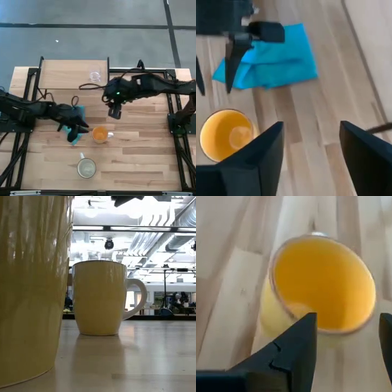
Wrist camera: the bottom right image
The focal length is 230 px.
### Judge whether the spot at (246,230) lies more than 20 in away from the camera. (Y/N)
N

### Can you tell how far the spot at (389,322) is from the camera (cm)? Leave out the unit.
9.0

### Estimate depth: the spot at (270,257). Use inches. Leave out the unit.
12.4

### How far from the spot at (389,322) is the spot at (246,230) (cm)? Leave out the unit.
27.4

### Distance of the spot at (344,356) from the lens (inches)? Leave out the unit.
11.0

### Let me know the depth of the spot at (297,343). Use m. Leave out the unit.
0.075

